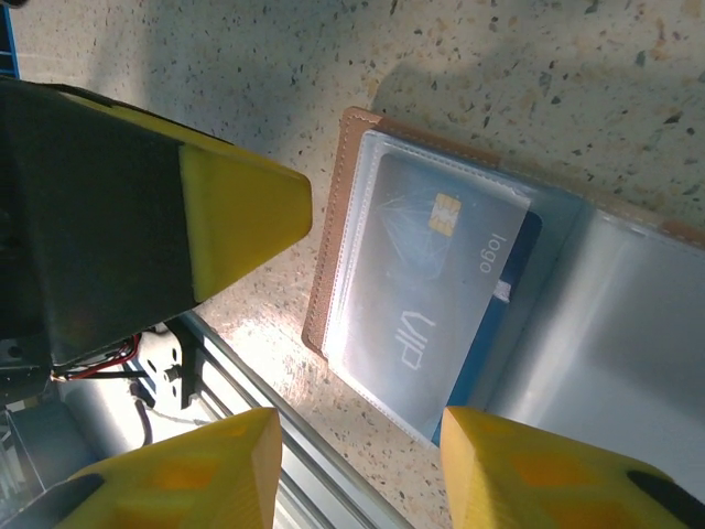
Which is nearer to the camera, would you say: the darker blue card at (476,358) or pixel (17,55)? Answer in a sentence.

Of pixel (17,55) and the darker blue card at (476,358), the one nearer the lens is the darker blue card at (476,358).

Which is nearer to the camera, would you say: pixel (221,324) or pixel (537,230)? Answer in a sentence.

Of pixel (537,230) and pixel (221,324), the one nearer the lens is pixel (537,230).

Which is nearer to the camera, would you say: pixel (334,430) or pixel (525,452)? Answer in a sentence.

Of pixel (525,452) and pixel (334,430), the one nearer the lens is pixel (525,452).

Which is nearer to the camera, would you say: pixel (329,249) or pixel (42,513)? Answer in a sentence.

Of pixel (42,513) and pixel (329,249), the one nearer the lens is pixel (42,513).

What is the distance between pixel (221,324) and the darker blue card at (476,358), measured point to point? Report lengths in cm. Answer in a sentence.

Going straight from pixel (221,324) to the darker blue card at (476,358) covers 17.4 centimeters.

